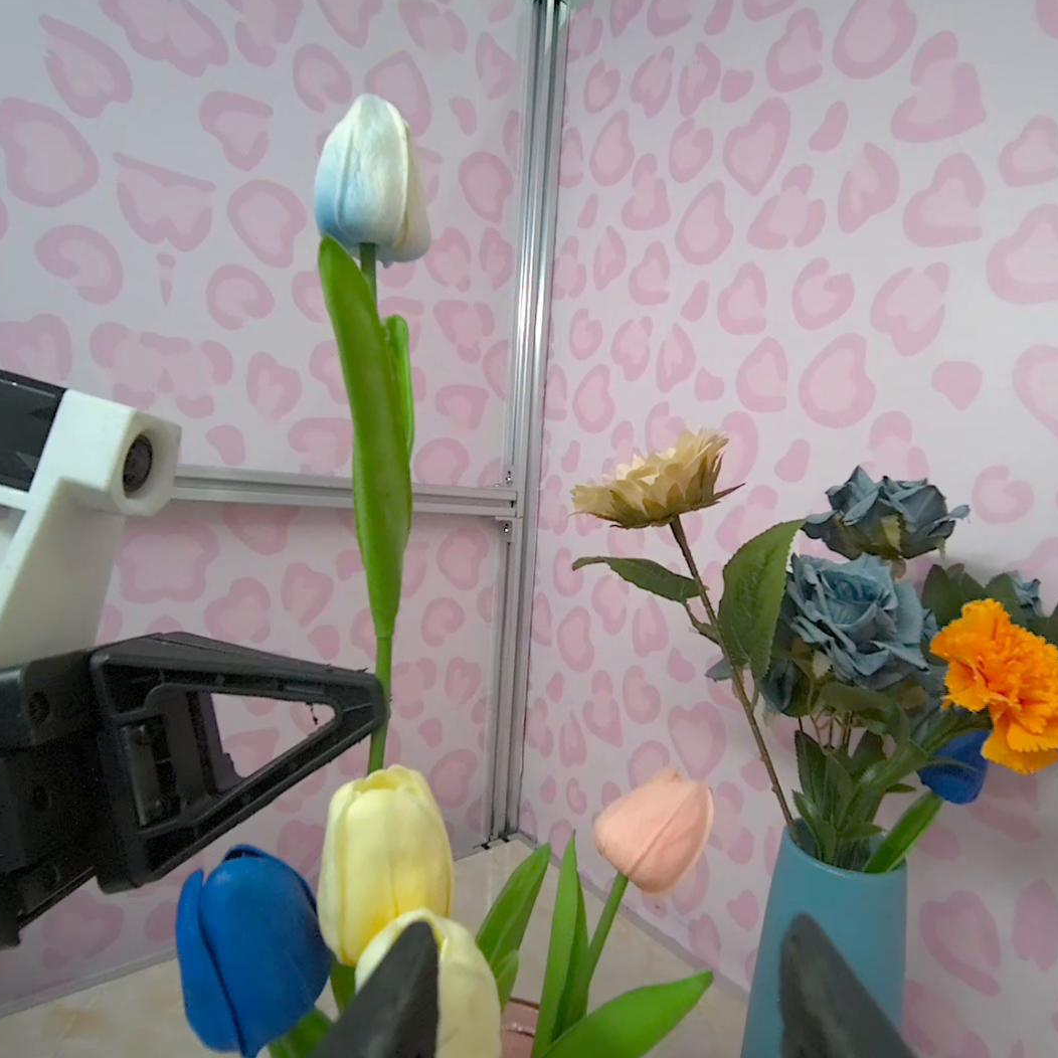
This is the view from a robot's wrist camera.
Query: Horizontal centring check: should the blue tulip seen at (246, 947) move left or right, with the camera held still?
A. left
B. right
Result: B
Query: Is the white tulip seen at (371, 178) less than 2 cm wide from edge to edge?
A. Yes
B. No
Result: B
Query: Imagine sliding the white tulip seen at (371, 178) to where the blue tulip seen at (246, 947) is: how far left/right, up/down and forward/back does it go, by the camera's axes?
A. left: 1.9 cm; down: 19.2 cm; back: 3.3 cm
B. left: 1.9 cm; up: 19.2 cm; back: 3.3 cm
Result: A
